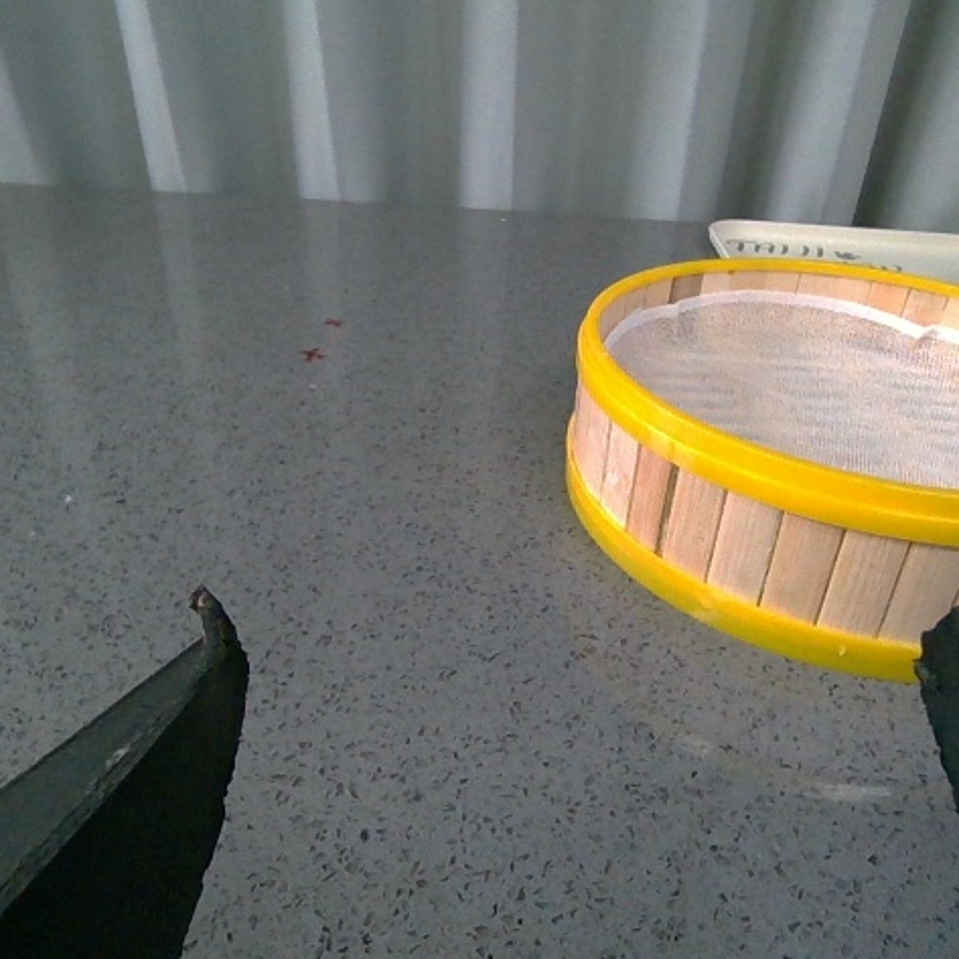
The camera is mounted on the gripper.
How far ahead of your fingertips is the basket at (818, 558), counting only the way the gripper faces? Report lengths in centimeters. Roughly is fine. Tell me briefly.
Looks like 12 cm.

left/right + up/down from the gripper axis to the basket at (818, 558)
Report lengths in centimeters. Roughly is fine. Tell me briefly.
Go 8 cm to the right and 7 cm down.

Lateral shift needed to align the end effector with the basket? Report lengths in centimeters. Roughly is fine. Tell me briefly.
Around 8 cm to the right.

